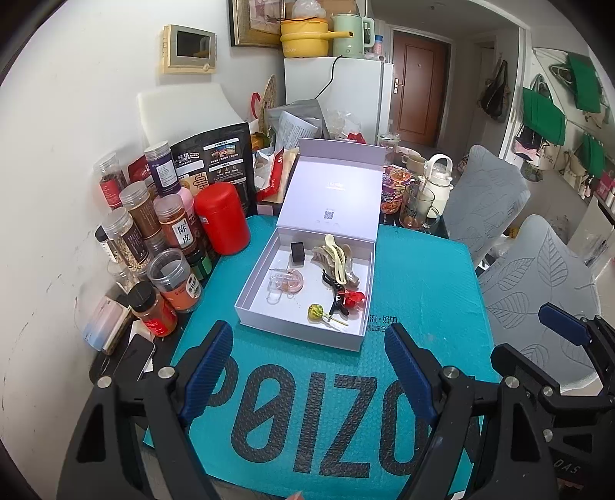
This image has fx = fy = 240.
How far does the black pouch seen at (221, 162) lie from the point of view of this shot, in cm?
50.6 centimetres
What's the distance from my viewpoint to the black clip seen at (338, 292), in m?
0.440 metres
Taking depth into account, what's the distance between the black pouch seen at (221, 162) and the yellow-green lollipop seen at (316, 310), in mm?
403 millimetres
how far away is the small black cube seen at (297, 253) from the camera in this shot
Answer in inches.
19.6 inches
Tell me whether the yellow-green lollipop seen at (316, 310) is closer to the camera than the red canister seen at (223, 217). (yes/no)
Yes
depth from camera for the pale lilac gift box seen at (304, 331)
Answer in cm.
37.3 centimetres
